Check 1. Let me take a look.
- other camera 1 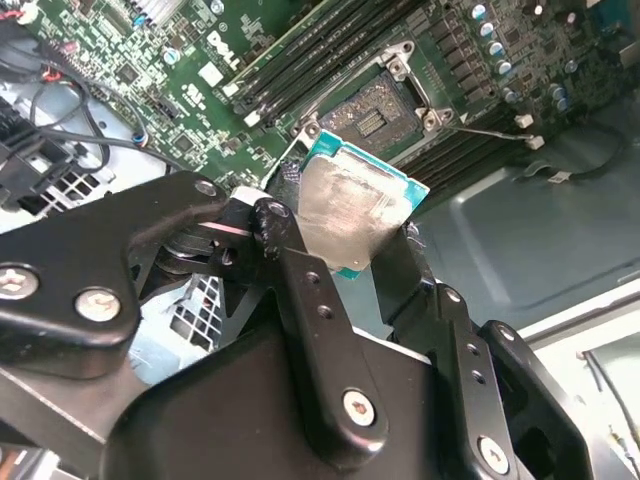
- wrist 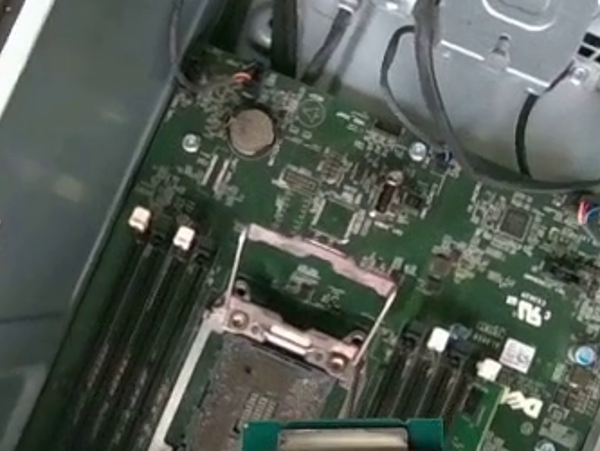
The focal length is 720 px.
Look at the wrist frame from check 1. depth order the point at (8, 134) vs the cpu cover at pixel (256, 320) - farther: the cpu cover at pixel (256, 320)
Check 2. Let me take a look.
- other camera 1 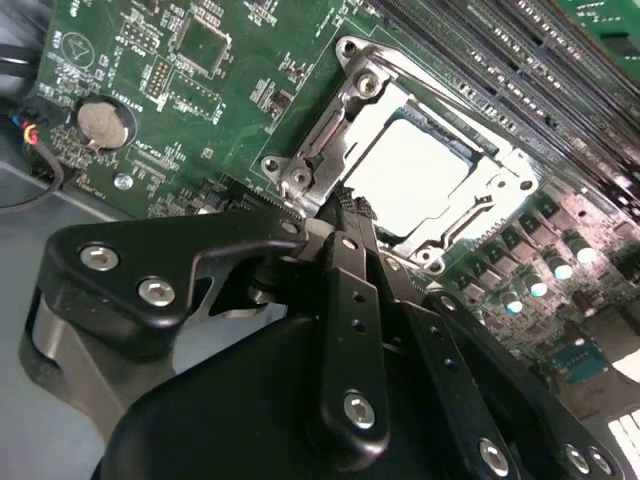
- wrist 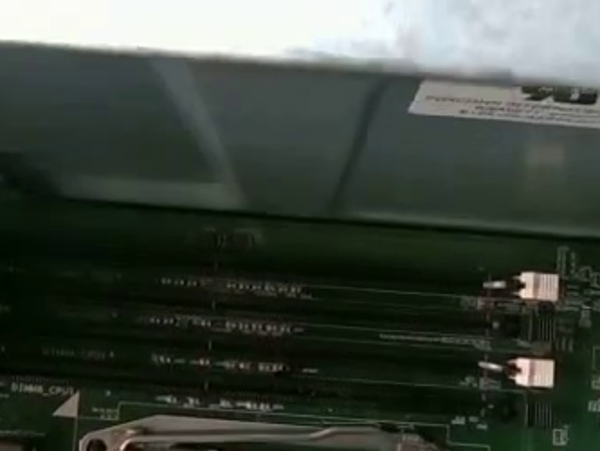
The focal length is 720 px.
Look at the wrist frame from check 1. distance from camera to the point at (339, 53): 13.3 in
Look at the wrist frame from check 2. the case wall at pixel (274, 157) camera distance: 4.8 in
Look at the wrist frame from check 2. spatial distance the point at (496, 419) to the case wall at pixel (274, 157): 4.1 in
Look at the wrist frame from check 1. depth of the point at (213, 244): 12.0 in
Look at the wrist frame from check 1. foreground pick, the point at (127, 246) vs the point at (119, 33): the point at (119, 33)
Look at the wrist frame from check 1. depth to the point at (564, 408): 12.1 in
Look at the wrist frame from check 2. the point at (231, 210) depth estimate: 7.3 in
